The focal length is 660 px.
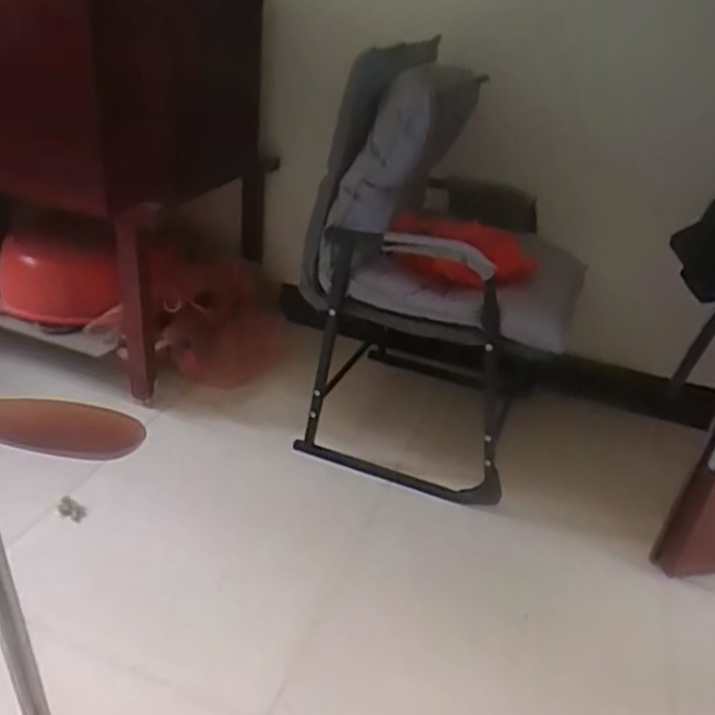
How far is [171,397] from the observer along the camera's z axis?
6.233 feet

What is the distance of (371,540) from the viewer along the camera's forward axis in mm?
1429

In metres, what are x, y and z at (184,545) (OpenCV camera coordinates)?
(-0.392, 0.425, 1.493)

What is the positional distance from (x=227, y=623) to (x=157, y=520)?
305 mm

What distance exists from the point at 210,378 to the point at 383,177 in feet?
2.78

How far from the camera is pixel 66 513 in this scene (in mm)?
1449

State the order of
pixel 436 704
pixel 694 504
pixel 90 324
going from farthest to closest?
pixel 90 324, pixel 694 504, pixel 436 704

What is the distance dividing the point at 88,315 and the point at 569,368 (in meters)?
1.43

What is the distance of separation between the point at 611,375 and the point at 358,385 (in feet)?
2.48

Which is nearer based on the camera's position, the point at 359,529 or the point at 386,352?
the point at 359,529

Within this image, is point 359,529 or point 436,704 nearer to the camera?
point 436,704

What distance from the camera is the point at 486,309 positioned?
1354mm

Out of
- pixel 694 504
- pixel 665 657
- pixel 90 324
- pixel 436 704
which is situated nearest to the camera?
pixel 436 704

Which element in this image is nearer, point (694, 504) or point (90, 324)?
point (694, 504)

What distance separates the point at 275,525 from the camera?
1516 mm

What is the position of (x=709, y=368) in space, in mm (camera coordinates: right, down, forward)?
(990, 31, 1856)

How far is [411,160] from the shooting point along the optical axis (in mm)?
1411

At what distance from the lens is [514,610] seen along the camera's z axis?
123.3 cm

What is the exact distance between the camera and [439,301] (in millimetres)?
1381

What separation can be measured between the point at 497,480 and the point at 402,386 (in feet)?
2.07

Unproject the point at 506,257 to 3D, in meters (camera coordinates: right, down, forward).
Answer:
(0.342, -0.230, 1.513)

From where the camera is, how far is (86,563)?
139.3 cm

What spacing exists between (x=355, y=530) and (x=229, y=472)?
1.176ft
